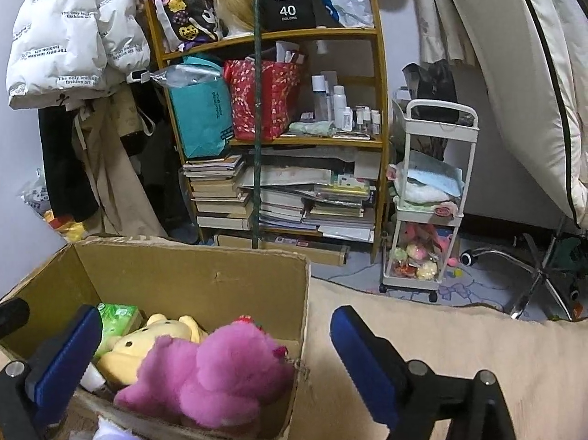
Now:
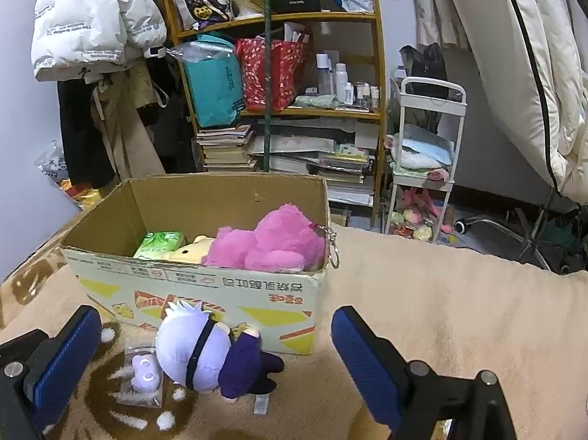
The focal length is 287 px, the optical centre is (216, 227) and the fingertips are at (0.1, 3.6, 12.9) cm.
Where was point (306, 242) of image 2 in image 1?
[265, 383]
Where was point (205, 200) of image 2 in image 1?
[160, 274]
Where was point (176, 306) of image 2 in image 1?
[106, 423]
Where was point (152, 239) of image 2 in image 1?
[102, 314]
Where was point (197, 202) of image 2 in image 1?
[150, 275]
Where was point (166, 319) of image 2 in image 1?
[98, 433]
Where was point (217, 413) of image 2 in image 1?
out of view
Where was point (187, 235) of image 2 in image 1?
[145, 308]
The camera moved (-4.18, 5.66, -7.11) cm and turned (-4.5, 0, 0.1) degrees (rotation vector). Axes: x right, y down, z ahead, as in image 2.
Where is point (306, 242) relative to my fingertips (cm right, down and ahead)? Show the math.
In image 1: (265, 383)
Lens distortion: too large to triangulate
Estimated depth: about 20.7 cm
Right of the camera: about 6.7 cm
Down from the camera: about 1.1 cm
Offset = (right, down, depth) - fingertips = (6.7, 1.1, 20.7) - (0.1, 3.6, 12.9) = (6.6, -2.5, 7.8) cm
Would closing now pinch that exact spot? no
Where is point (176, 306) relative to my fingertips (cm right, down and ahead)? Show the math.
In image 1: (106, 423)
Lens distortion: too large to triangulate
Estimated depth: about 23.4 cm
Right of the camera: about -3.4 cm
Down from the camera: about 6.6 cm
Offset = (right, down, depth) - fingertips = (-3.4, 6.6, 23.4) - (0.1, 3.6, 12.9) = (-3.5, 3.0, 10.5) cm
Would closing now pinch that exact spot? no
